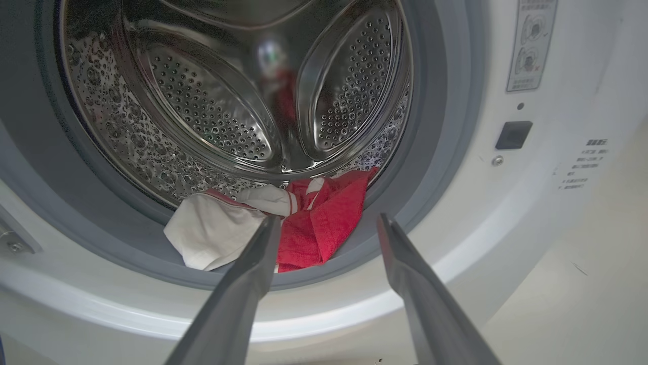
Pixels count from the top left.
> Tell me how far it is between the surface at x=460, y=275 and the surface at x=73, y=116.
39.3 cm
> Which of the surface at x=486, y=286 and the surface at x=88, y=224 is at the front, depth-wise?
the surface at x=88, y=224
> How much distance separates the camera from the surface at x=460, y=275?
25.7 cm
> Depth reading at the surface at x=73, y=116?
20.1 cm
> i need the depth for the surface at x=183, y=268
23.3 cm
> What's the distance between the surface at x=183, y=268 and the surface at x=88, y=224?
8.3 cm
> Identify the one closer to the camera: the surface at x=315, y=255 or the surface at x=550, y=35.
the surface at x=550, y=35
